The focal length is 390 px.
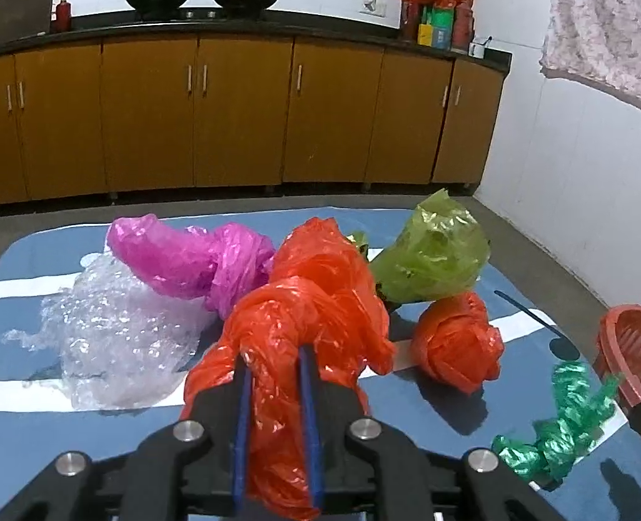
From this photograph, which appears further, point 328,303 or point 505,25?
point 505,25

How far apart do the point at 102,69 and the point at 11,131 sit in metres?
0.46

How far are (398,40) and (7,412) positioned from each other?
177.3 centimetres

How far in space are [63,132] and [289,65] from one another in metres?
0.95

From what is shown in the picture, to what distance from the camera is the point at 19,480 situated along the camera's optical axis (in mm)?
141

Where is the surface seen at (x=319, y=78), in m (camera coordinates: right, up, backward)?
(0.009, 0.750, -1.468)

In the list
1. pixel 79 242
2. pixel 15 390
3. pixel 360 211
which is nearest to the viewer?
pixel 15 390

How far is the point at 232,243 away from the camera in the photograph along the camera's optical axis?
256 mm

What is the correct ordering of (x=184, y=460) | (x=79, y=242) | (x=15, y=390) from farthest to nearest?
1. (x=79, y=242)
2. (x=15, y=390)
3. (x=184, y=460)

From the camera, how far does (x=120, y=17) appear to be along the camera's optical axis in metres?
1.41

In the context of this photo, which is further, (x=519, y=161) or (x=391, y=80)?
(x=519, y=161)

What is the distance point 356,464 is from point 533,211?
197.7cm

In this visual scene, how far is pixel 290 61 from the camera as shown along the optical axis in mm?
1391

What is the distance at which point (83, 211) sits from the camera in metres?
1.40

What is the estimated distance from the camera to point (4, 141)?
1.11m

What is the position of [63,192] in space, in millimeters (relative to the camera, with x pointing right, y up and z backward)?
(-1064, 293, -1331)

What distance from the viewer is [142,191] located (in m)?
1.54

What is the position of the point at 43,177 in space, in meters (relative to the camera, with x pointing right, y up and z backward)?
(-1.129, 0.350, -1.260)

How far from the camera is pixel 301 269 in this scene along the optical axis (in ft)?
0.48

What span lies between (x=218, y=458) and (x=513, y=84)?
7.026 feet

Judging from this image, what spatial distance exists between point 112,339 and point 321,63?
1503 mm

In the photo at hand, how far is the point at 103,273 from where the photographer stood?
281 mm

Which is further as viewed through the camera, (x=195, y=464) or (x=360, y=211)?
(x=360, y=211)
